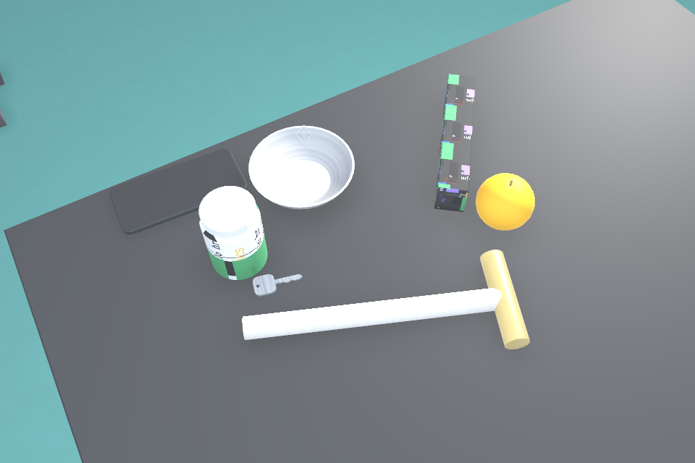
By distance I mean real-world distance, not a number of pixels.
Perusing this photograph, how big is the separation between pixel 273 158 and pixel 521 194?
0.309 meters

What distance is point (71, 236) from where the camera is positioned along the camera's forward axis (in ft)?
2.597

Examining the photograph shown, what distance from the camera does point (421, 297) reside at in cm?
71.7

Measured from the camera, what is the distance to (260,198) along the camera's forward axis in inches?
32.38

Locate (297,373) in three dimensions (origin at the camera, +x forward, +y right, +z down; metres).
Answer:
(0.694, -0.052, 0.149)

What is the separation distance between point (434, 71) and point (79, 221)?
0.518 m

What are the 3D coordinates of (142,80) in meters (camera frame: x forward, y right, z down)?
(2.201, -0.682, -0.501)

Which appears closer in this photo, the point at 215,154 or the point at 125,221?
the point at 125,221

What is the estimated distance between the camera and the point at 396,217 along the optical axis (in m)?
0.806

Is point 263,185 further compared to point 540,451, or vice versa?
point 263,185

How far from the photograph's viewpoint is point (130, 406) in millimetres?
674

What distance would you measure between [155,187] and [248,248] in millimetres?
190

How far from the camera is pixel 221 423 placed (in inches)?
26.16

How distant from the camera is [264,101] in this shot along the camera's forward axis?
2145 mm

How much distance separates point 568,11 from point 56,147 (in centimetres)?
160.2

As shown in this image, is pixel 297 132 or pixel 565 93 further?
pixel 565 93

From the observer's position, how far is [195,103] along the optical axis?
214.1 cm
